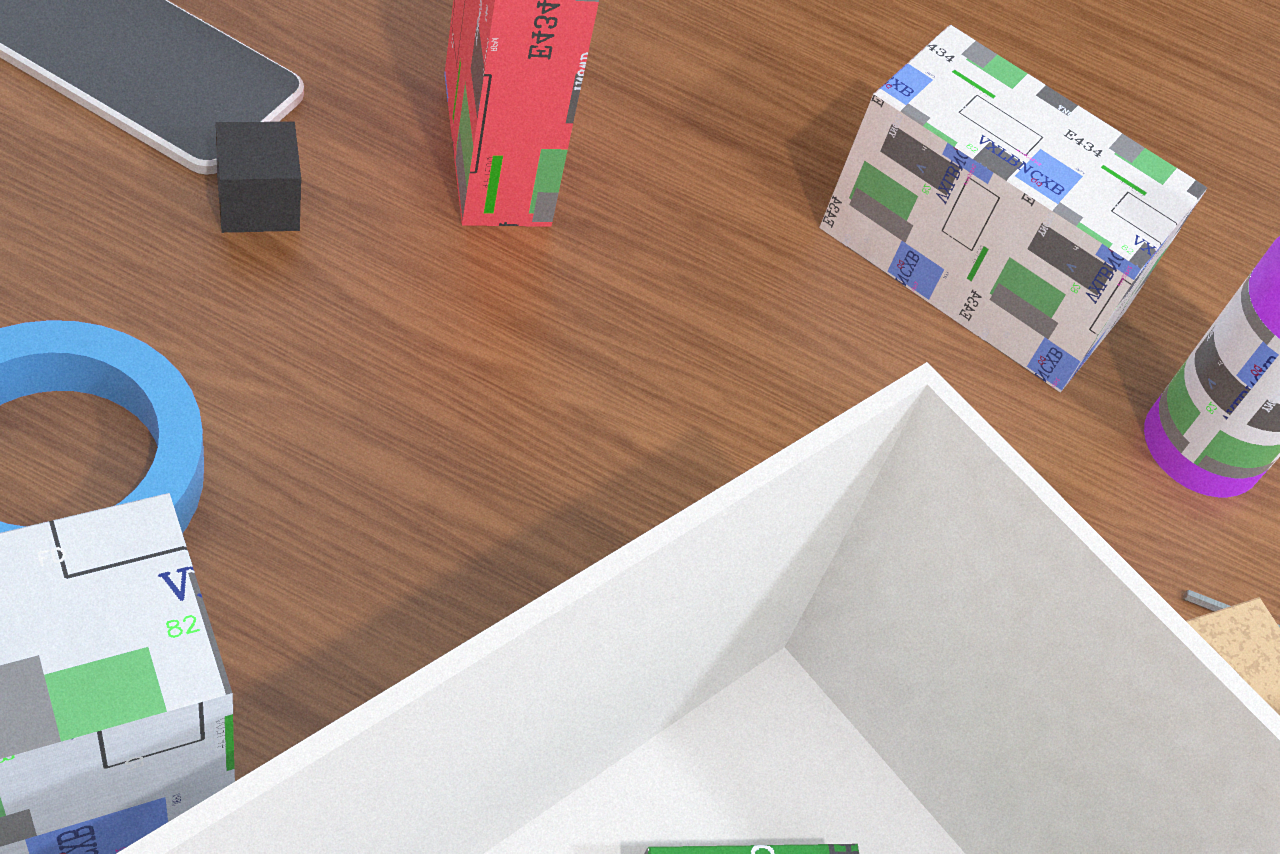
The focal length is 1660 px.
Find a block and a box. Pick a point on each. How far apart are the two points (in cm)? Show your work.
Block: pixel (258, 176), depth ≈ 67.4 cm
Box: pixel (1006, 204), depth ≈ 68.5 cm
Offset in the image plane ≈ 30.5 cm
Depth offset = 68.5 − 67.4 = 1.1 cm
Total distance = √(offset in the image plane² + depth offset²) = √(30.5² + 1.1²) = 30.5 cm
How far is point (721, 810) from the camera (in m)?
0.58
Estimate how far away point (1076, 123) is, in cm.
70.5
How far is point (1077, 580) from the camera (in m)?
0.48
